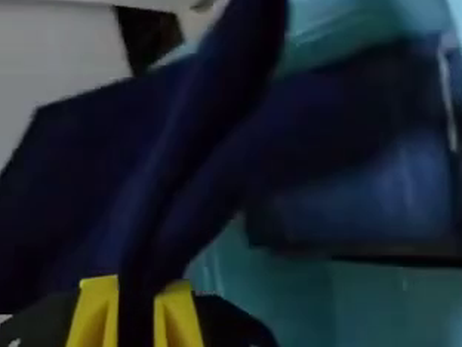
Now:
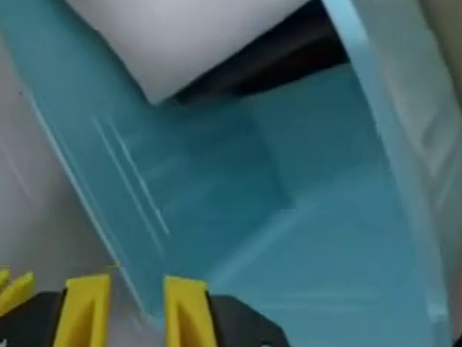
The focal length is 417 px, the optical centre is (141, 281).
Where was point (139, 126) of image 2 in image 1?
[238, 272]
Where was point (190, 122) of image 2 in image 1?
[279, 276]
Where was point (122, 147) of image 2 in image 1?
[218, 289]
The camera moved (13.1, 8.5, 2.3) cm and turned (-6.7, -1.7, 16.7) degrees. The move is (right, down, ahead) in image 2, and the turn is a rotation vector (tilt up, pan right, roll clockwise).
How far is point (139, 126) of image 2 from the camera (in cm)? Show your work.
Same point in image 1: (238, 272)
Lens distortion: too large to triangulate
Depth by eye ≈ 52.3 cm
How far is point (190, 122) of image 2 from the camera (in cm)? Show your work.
Same point in image 1: (279, 276)
Lens distortion: too large to triangulate
Depth by eye ≈ 55.8 cm
